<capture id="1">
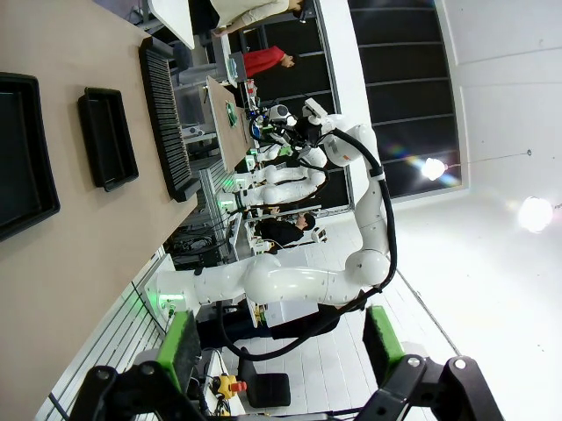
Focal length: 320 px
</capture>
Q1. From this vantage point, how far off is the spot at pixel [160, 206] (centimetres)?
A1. 78.3

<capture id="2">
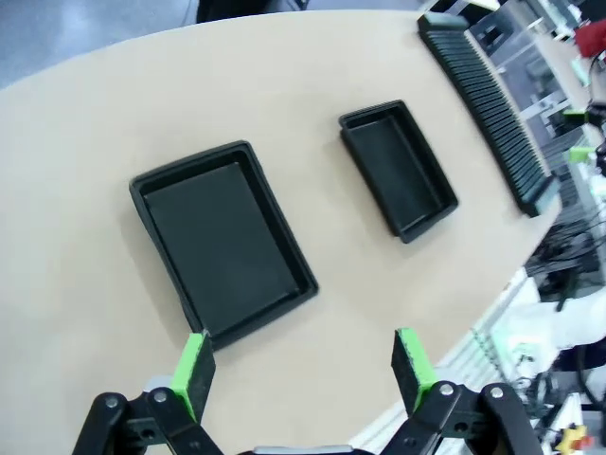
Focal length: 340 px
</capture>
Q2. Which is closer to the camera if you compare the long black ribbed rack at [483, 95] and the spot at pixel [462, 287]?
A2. spot at pixel [462, 287]

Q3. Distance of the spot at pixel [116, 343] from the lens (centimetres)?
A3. 29.2

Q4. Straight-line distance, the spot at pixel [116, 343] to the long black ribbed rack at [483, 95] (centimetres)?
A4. 78.0

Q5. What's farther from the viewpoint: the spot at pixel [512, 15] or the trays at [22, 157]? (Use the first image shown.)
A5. spot at pixel [512, 15]

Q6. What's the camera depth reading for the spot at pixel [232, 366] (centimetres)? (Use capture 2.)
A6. 33.5

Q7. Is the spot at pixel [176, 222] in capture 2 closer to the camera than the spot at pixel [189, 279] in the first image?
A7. Yes.

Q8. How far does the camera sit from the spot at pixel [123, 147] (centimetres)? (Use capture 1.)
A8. 59.4

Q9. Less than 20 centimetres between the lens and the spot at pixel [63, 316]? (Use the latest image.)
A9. No.

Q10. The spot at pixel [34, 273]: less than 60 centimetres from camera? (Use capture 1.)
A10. Yes.

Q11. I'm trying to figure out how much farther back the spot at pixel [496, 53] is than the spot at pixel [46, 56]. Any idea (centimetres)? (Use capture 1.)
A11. 311.1

